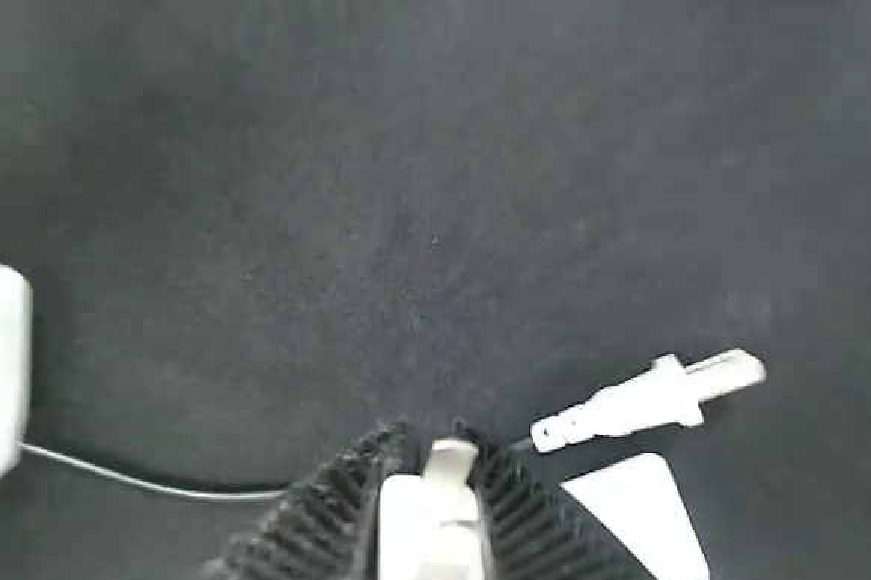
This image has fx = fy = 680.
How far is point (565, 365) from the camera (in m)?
0.172
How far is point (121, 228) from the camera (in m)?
0.159
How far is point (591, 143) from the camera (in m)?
0.160
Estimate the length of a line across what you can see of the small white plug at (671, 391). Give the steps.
Physical span ≈ 5.4 cm
Opposite edges: (561, 412), (764, 375)
Span in the image = √((764 − 561)² + (412 − 375)²) = 206 px
